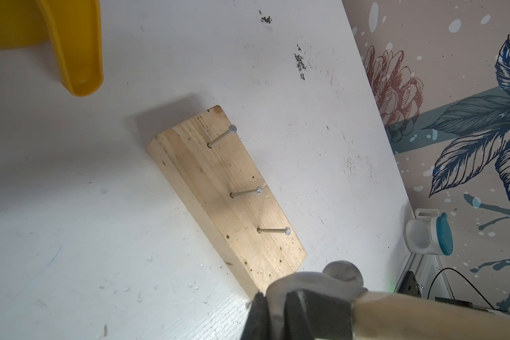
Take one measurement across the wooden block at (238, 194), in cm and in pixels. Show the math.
Real size ~ 8.3 cm
Edge pixels: (197, 222), (263, 179)
Size in the image = sqrt((263 - 197)**2 + (222 - 179)**2) = 79 px
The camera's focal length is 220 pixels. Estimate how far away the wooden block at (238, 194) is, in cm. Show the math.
Distance = focal length * real size / size in the image = 220 * 8.3 / 79 = 23.1 cm
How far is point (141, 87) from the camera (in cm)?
23.4
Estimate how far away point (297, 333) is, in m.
0.071
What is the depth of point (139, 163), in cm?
22.0
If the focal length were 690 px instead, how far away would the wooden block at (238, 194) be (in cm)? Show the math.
Distance = focal length * real size / size in the image = 690 * 8.3 / 79 = 72.5 cm
